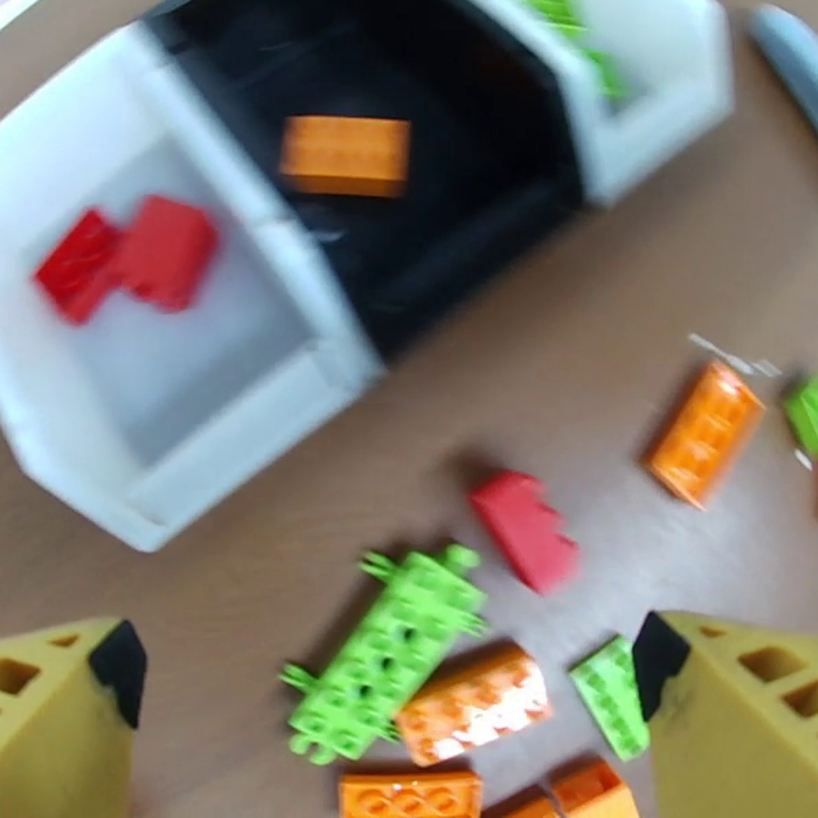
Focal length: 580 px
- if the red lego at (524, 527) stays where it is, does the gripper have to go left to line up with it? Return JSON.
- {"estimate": false}
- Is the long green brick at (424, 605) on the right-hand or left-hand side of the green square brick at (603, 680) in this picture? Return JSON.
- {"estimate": "left"}
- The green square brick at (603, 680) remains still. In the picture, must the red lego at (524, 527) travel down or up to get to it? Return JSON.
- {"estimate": "down"}
